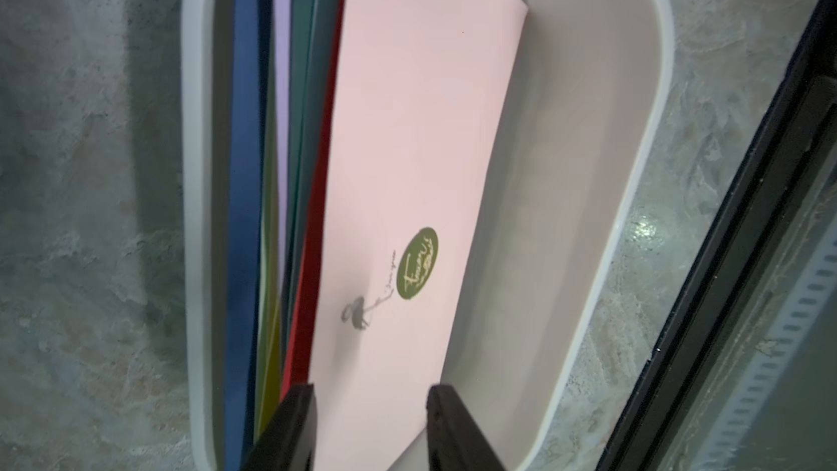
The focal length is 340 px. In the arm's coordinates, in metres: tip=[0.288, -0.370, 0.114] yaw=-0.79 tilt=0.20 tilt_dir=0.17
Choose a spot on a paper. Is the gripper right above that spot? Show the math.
Paper: pixel (432, 15)
Where the gripper would land: (360, 322)
Gap right in the image ≈ 0.026 m
Gap up in the image ≈ 0.101 m
Image right, in the arm's axes = (cos(yaw), sin(yaw)) = (cos(-0.79), sin(-0.79)) = (0.704, -0.710)
Image up, in the arm's axes = (-sin(yaw), cos(yaw)) = (0.710, 0.704)
Move = gap right × image right + gap up × image up = 0.026 × (0.704, -0.710) + 0.101 × (0.710, 0.704) = (0.090, 0.053) m
Goal = tip + move = (0.288, -0.370) + (0.090, 0.053) = (0.378, -0.317) m
Length of the move = √(0.090² + 0.053²) = 0.104 m
Lined up (within 0.02 m)? 0.104 ≥ 0.02, so no
